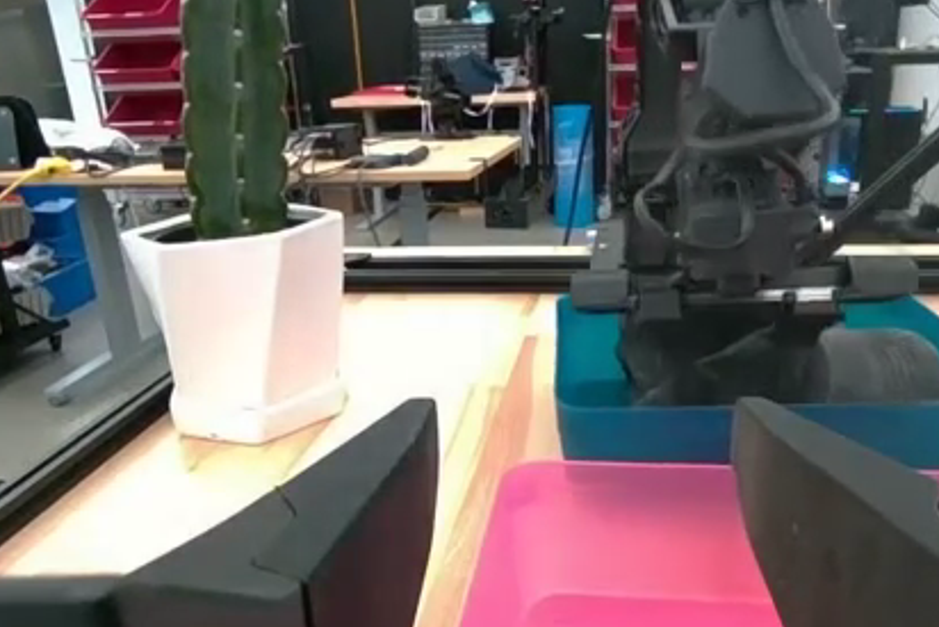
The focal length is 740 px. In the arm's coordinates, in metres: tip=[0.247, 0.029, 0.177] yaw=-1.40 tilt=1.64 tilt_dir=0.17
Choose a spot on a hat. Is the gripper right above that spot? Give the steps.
Hat: pixel (885, 368)
Spot straight below the gripper: below the picture
Offset right in the picture ≈ 0.191 m
Offset up in the picture ≈ 0.296 m
Picture right, in the arm's axes = (cos(yaw), sin(yaw)) = (cos(-1.40), sin(-1.40)) = (0.170, -0.985)
Picture up, in the arm's axes = (-sin(yaw), cos(yaw)) = (0.985, 0.170)
Move = offset right × picture right + offset up × picture up = 0.191 × (0.170, -0.985) + 0.296 × (0.985, 0.170) = (0.324, -0.138) m
Goal = tip + move = (0.247, 0.029) + (0.324, -0.138) = (0.571, -0.109) m
Distance to move = √(0.324² + (-0.138)²) = 0.352 m
Lined up (within 0.02 m)? 0.352 ≥ 0.02, so no
